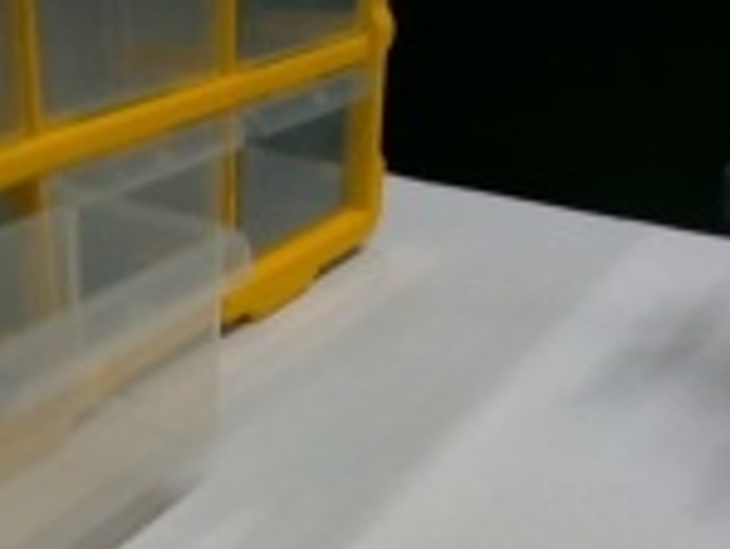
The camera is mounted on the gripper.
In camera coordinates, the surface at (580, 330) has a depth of 0.537 m.
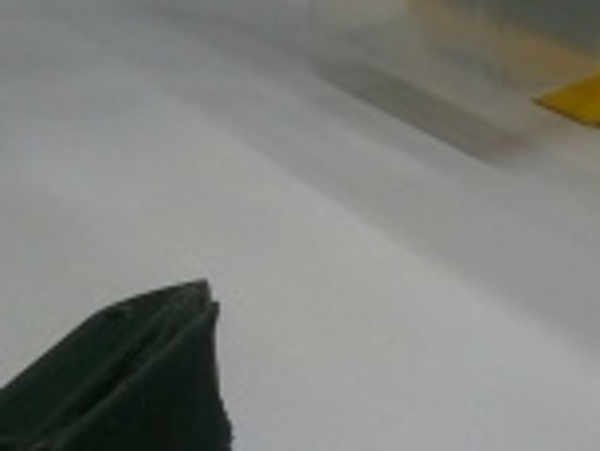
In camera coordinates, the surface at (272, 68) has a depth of 0.425 m.
